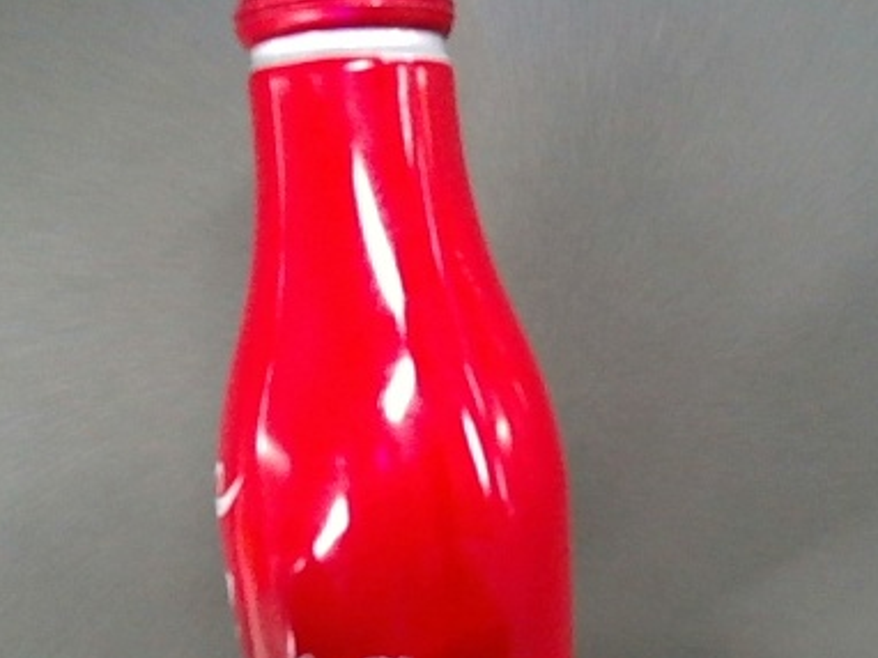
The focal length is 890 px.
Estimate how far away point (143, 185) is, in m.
0.189
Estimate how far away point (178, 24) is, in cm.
18.3
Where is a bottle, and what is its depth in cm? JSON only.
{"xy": [391, 479], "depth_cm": 10.8}
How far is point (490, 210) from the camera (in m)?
0.195
